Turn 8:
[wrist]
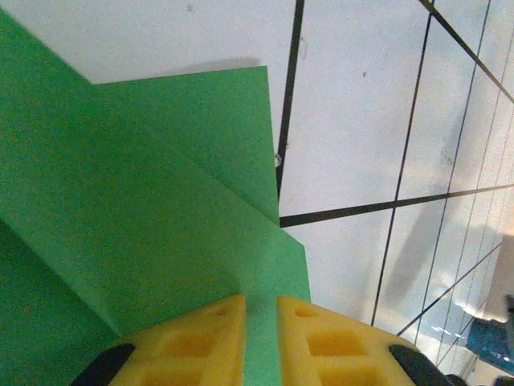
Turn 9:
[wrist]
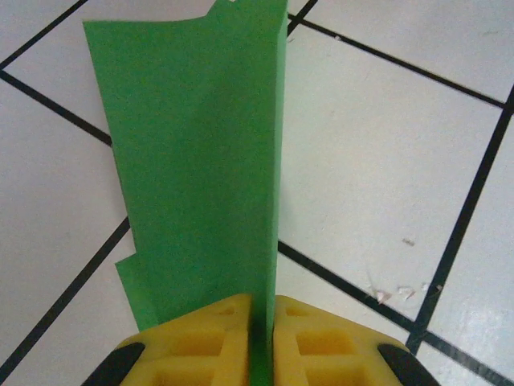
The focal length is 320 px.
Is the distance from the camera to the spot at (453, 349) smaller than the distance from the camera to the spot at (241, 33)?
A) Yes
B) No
A)
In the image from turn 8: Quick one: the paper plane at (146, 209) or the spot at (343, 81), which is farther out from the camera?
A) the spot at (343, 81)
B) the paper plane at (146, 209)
A)
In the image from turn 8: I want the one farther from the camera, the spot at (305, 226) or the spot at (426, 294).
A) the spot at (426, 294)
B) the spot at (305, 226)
A)
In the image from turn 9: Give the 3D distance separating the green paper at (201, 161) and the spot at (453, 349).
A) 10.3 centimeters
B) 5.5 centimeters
A)
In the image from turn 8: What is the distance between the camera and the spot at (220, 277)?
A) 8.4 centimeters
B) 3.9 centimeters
A)
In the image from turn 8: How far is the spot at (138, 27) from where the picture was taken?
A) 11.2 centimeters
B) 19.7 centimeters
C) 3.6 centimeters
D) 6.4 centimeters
D)
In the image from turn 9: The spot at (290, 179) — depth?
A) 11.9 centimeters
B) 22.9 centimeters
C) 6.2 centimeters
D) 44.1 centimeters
A)
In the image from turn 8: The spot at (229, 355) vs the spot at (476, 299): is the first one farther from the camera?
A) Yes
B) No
B)
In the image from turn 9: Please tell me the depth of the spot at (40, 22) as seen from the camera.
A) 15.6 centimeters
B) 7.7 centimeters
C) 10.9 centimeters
A)
